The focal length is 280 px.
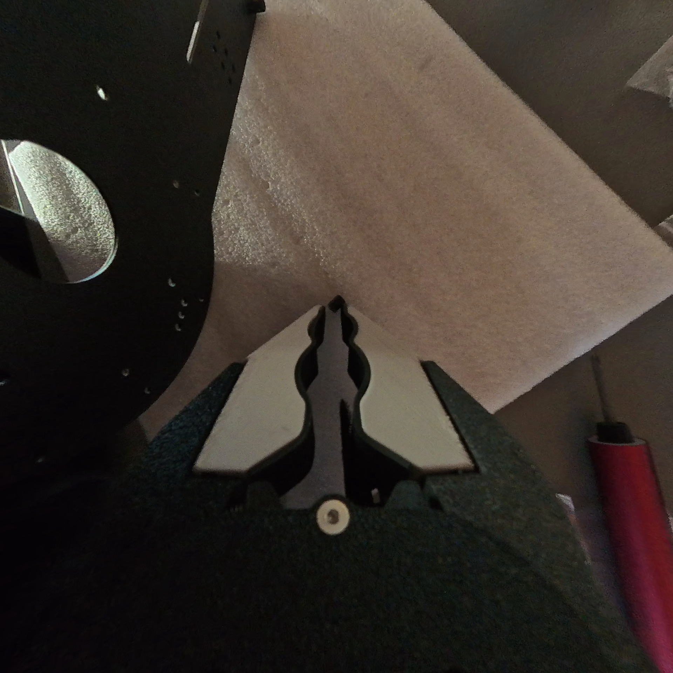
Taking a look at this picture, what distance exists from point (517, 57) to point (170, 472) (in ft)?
0.87

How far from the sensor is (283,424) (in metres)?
0.07

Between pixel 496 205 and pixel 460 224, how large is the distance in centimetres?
2.2

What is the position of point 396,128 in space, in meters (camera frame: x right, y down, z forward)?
(0.036, -0.125, 0.169)

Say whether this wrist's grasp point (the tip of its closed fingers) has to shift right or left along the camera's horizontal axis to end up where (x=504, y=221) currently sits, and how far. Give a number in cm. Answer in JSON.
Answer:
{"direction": "right", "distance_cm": 9.3}

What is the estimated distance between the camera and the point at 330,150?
0.17 meters

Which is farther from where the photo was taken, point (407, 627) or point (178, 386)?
point (178, 386)

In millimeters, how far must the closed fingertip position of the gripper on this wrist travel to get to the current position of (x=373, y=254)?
39

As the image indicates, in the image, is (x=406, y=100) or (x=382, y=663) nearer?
(x=382, y=663)

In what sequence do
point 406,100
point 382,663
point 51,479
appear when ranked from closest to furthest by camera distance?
1. point 382,663
2. point 51,479
3. point 406,100

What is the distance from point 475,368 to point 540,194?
10.3cm

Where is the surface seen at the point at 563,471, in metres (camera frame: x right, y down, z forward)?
(0.109, 0.065, 0.135)

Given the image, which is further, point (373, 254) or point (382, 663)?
point (373, 254)

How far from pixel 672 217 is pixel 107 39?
10.28 inches

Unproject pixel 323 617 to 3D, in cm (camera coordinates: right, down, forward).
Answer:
(-0.2, 4.0, 4.1)

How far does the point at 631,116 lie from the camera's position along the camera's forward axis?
15.6 centimetres

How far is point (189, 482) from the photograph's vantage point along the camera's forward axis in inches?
2.40

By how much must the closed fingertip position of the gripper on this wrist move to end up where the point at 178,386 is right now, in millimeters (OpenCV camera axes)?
(-89, 44, 8)

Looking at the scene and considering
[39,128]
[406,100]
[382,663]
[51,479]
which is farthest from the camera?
[406,100]

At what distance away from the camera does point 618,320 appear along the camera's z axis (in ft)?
0.47

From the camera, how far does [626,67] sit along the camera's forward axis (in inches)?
6.30

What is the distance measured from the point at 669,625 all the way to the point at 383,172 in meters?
0.24

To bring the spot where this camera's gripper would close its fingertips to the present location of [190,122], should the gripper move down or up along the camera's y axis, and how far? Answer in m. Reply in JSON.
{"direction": "up", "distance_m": 0.091}

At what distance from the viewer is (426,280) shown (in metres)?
0.15

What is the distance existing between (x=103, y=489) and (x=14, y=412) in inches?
4.17

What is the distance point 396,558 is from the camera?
0.05 m

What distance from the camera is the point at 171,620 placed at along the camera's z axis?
0.132ft
